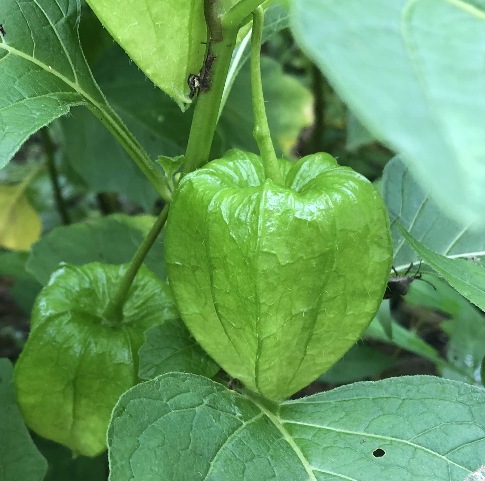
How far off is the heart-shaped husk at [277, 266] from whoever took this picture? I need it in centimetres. Roughly 13.8 cm from the viewpoint.
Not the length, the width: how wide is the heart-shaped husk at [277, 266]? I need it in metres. About 0.044 m.
